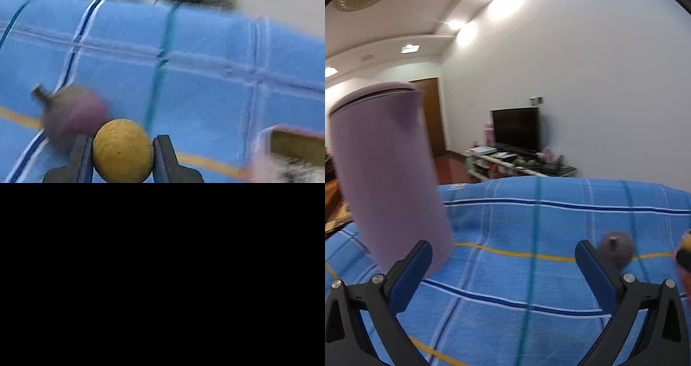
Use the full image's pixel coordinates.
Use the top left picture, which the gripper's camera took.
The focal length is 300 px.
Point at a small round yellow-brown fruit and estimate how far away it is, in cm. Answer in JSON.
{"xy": [123, 160], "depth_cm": 10.5}
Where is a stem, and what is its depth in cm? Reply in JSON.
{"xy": [40, 94], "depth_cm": 19.4}
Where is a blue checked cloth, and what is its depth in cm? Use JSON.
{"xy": [204, 82], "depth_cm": 23.3}
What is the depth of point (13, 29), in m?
0.287
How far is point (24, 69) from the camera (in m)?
0.265
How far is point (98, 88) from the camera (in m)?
0.248
